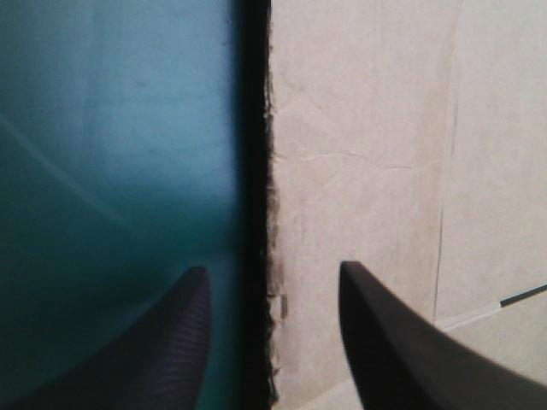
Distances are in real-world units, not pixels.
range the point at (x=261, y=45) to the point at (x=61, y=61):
57 mm.
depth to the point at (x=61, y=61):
106 mm.
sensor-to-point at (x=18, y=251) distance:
110 mm.
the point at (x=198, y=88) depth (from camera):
125 mm.
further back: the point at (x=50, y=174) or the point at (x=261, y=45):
The point at (x=261, y=45).
